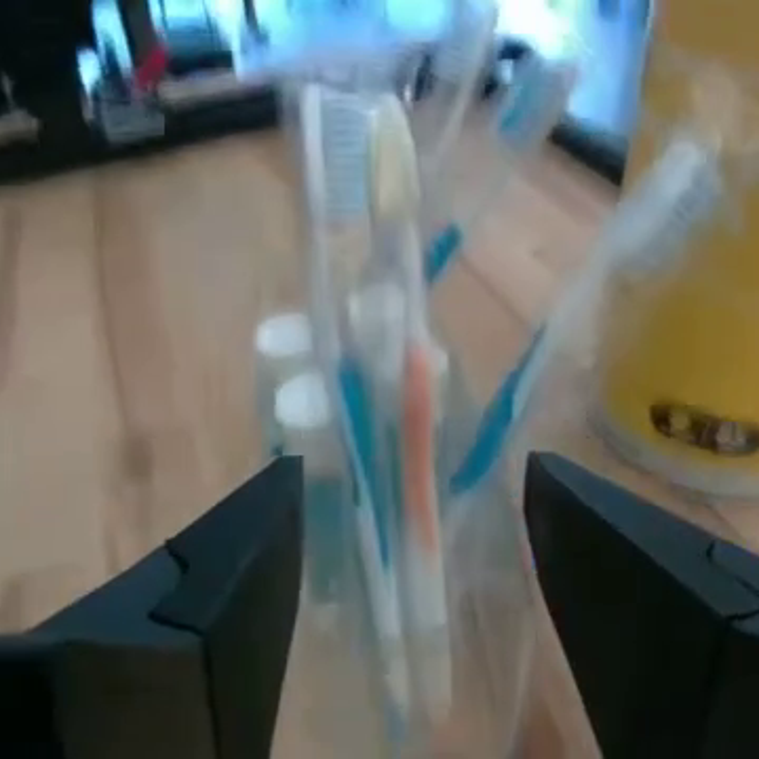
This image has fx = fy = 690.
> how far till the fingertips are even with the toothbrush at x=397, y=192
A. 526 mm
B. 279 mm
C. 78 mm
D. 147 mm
C. 78 mm
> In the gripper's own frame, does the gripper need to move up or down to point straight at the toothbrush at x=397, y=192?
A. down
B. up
B. up
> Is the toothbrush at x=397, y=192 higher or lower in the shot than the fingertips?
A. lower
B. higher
B. higher
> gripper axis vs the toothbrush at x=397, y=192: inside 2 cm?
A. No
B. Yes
A. No
